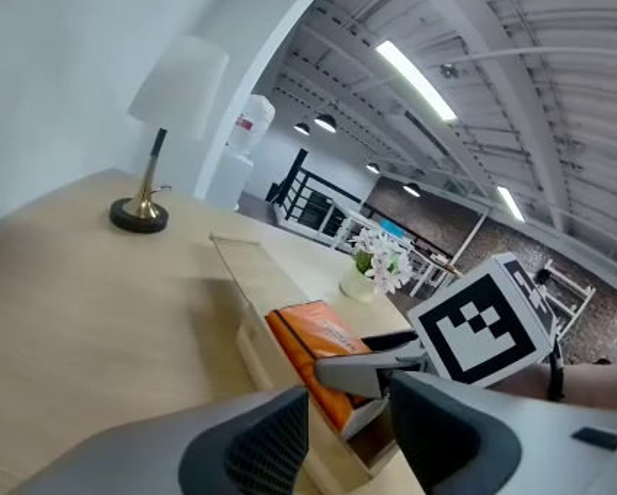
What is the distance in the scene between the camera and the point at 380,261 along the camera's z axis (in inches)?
21.40

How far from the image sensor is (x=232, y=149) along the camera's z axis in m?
1.60

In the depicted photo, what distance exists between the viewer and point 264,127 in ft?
5.27

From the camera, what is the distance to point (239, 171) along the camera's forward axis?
1.61 m

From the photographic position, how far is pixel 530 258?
302.7 cm

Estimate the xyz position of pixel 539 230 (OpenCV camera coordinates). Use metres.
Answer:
(4.631, -0.480, 3.017)

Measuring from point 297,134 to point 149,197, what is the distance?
551.3 centimetres

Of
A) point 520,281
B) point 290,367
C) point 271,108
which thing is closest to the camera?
point 520,281

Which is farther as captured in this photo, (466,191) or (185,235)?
(466,191)

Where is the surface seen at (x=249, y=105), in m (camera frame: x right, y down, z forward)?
(-0.448, -1.019, 1.468)

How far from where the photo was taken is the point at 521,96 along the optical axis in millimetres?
1306

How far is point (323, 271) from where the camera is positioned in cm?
68.1

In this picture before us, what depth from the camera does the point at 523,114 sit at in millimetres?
1434

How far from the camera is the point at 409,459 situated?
63mm

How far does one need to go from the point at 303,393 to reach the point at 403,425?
47mm

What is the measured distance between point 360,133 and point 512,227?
4.17 m

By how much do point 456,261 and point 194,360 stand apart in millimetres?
5178

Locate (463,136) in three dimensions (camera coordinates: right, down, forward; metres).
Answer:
(2.575, -2.018, 3.033)

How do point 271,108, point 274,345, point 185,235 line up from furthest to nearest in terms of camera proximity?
1. point 271,108
2. point 185,235
3. point 274,345

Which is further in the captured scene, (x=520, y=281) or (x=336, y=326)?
(x=336, y=326)

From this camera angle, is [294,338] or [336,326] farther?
[336,326]

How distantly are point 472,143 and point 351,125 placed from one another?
2.90 m

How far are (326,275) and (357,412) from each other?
510 millimetres
